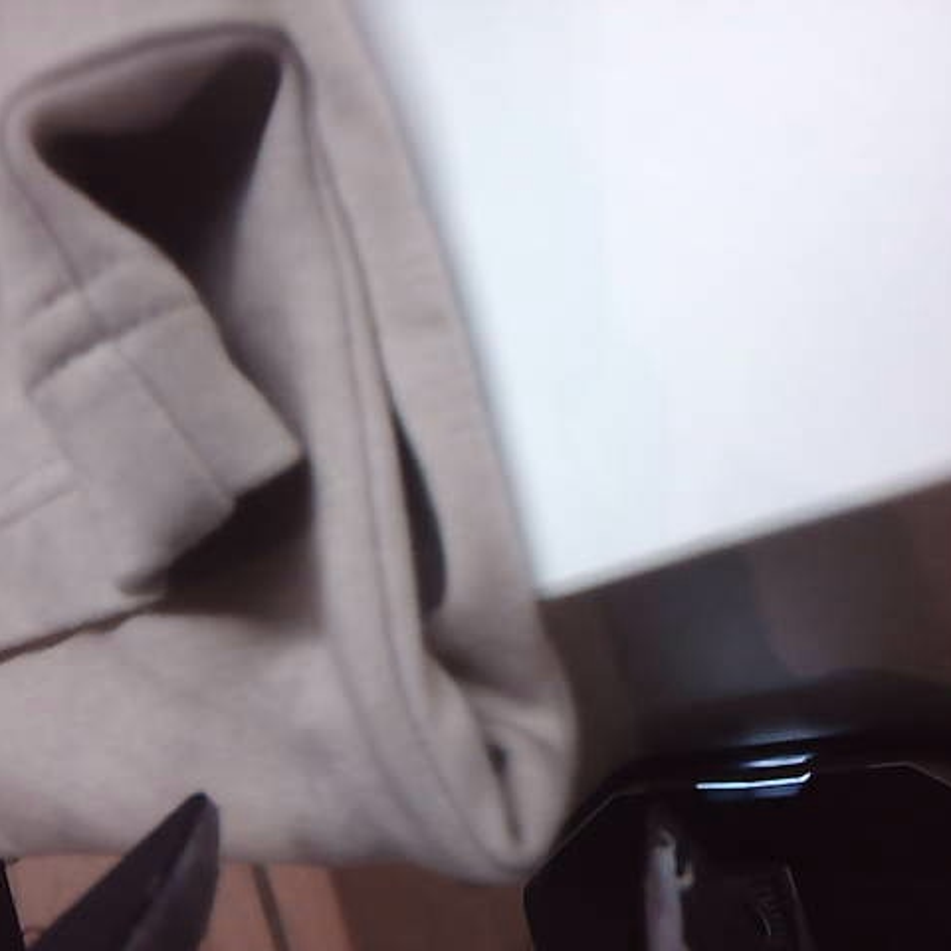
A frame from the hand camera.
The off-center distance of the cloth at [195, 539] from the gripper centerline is 2.2 centimetres to the left.
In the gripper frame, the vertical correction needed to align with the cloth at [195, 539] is 3.0 centimetres up.
